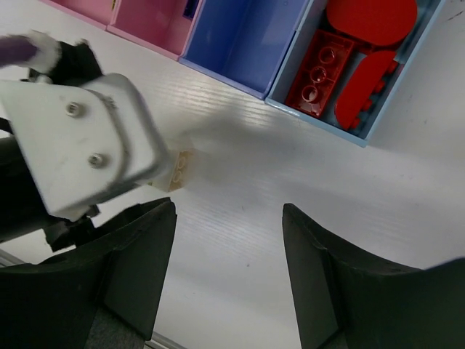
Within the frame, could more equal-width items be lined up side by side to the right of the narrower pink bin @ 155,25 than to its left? yes
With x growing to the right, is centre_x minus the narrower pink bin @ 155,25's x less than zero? no
